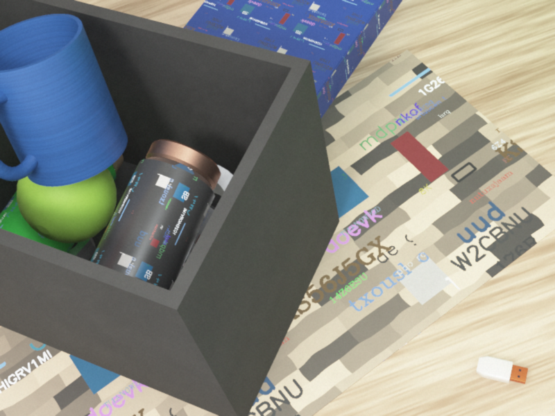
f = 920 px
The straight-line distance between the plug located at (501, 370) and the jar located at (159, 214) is 292 millimetres.
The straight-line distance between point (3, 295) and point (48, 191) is 90 millimetres.
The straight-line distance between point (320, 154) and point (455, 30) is 281 millimetres.
